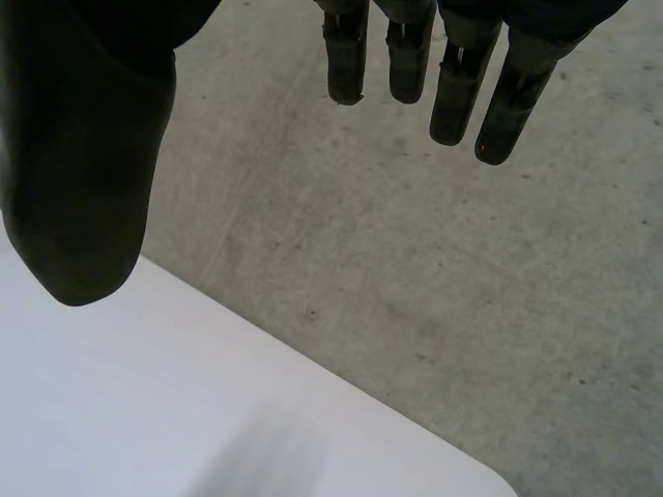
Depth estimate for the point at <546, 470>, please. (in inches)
26.6
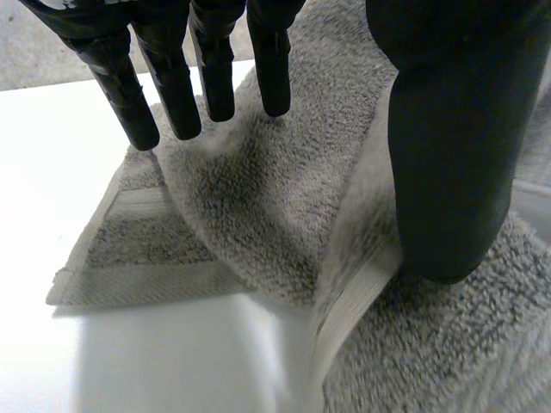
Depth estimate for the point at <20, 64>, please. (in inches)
21.5
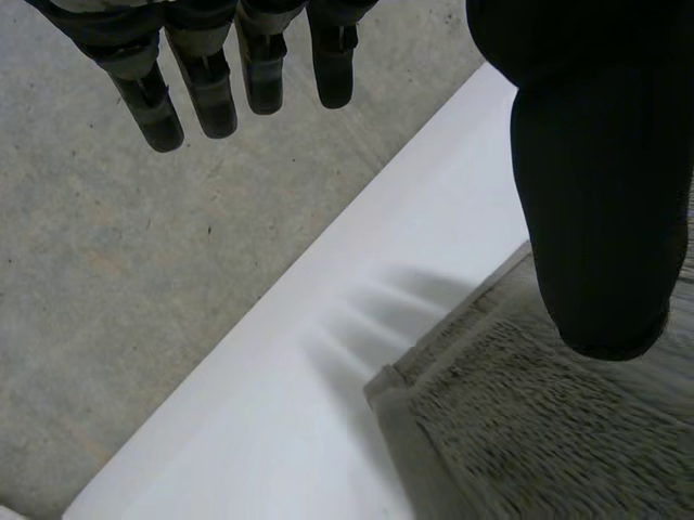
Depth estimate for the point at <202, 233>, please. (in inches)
19.4
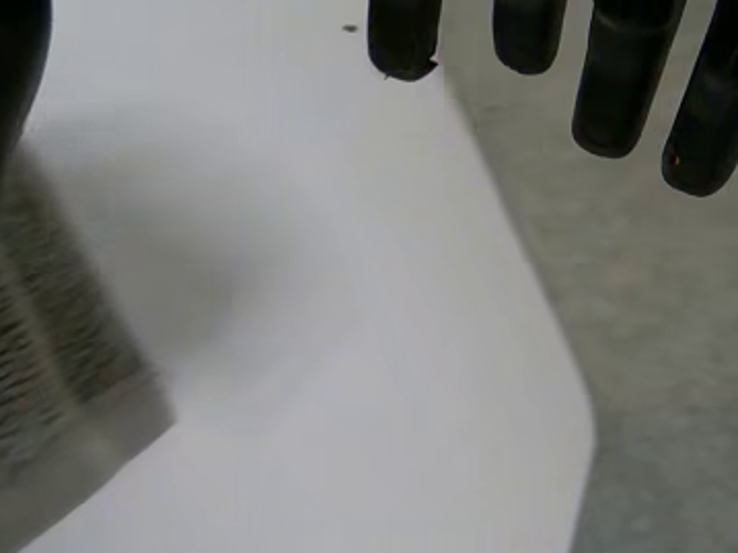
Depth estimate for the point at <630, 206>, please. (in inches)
22.9
